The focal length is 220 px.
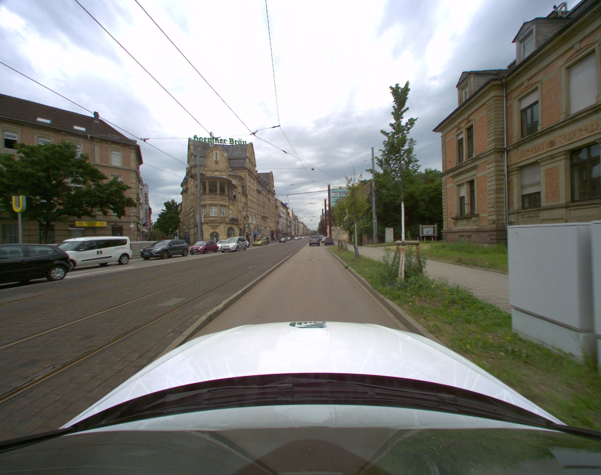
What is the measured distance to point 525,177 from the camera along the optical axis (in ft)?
45.0

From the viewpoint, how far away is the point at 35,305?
5116mm

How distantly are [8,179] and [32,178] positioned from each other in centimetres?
270

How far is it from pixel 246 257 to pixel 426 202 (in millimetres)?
24692

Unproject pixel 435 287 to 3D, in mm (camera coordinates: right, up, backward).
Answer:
(3381, -1322, -5834)

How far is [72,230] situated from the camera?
29.6 m

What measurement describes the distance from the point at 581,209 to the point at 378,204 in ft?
67.2

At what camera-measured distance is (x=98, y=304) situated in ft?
16.7

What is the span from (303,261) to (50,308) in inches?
437

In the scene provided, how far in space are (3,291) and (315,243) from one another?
1287 inches

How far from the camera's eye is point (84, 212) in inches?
1012

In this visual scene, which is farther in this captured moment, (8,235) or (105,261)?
(8,235)

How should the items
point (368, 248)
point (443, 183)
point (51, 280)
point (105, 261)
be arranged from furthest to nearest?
point (368, 248) > point (443, 183) > point (105, 261) > point (51, 280)

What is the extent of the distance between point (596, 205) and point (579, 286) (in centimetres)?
1309

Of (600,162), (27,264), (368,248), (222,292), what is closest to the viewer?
(222,292)

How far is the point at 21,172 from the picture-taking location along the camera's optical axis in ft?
64.6

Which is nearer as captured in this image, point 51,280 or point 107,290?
point 107,290

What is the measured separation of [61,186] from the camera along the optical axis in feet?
80.6

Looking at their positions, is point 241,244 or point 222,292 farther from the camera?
point 241,244

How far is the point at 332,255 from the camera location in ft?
63.0

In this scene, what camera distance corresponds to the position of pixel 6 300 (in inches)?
223

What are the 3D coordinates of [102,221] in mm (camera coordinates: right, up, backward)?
(-28056, 1955, -31176)

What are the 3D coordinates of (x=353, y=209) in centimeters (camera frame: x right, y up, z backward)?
(304, 163, -1405)
